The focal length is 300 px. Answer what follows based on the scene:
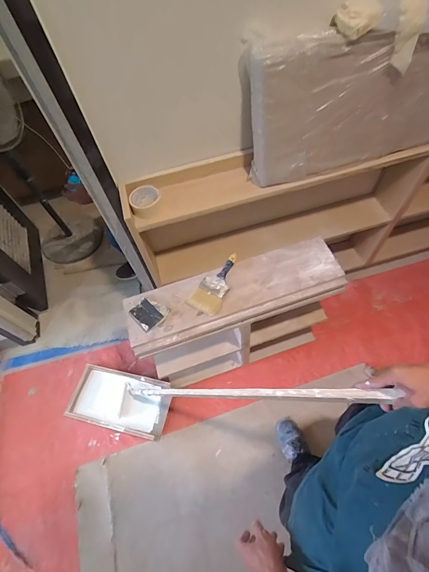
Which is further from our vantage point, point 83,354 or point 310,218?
point 83,354

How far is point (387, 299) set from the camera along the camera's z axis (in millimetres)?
1747

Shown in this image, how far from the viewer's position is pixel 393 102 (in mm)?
930

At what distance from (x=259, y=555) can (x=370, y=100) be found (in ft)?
3.773

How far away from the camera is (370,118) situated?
3.103 feet

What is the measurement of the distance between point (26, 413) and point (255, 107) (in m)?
1.665

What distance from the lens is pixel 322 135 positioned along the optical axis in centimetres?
93.2

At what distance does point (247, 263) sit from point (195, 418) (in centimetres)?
83.4

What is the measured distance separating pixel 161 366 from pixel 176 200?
0.674 m

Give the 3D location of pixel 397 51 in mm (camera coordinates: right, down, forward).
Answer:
(500, -640, 828)

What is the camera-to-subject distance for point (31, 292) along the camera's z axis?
162.3cm

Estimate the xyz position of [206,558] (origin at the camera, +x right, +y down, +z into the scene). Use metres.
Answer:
(-0.030, 1.053, 1.172)

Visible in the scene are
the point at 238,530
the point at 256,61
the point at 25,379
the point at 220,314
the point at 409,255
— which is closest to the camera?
the point at 256,61

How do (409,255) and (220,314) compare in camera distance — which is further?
(409,255)

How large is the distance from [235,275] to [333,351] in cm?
85.2

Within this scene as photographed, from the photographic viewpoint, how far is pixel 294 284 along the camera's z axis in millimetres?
1049

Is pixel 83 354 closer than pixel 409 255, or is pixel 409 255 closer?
pixel 83 354

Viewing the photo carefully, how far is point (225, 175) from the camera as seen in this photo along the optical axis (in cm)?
101.6

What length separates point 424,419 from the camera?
0.358 meters

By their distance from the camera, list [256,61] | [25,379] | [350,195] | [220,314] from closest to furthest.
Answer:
[256,61] < [220,314] < [350,195] < [25,379]

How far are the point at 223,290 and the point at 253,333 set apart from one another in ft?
1.259

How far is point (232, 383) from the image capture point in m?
1.495

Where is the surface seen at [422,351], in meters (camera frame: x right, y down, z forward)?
(1.102, 0.345, 1.606)
